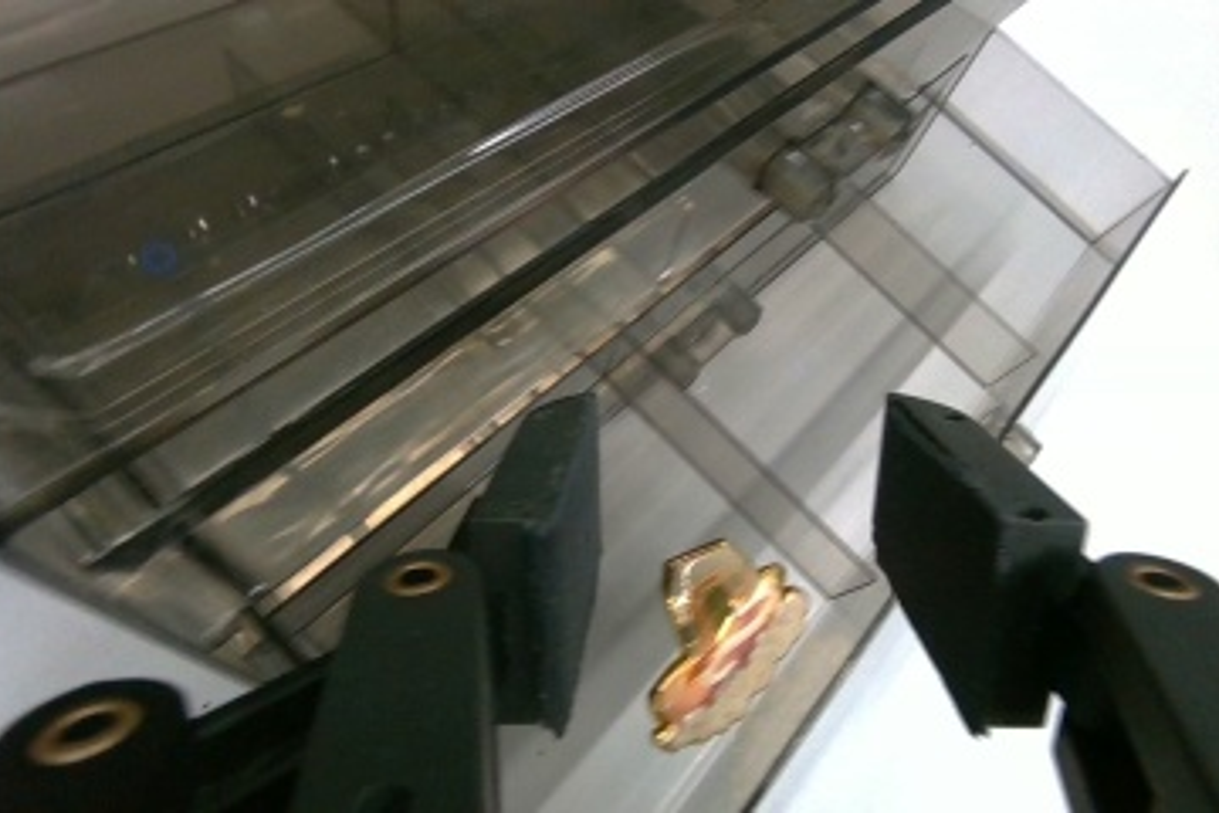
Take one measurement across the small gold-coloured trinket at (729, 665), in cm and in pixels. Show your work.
True span: about 2.9 cm
Endpoints: (722, 729), (742, 558)
Apparent span = sqrt((742 - 722)^2 + (729 - 558)^2) = 172 px
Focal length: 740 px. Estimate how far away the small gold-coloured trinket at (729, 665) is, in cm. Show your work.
Distance = focal length * true span / apparent span = 740 * 2.9 / 172 = 12.5 cm
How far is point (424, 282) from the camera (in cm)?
7.6
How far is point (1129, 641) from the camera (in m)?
0.060
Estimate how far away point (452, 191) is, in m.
0.080
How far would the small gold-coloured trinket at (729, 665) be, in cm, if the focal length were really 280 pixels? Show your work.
Distance = focal length * true span / apparent span = 280 * 2.9 / 172 = 4.7 cm
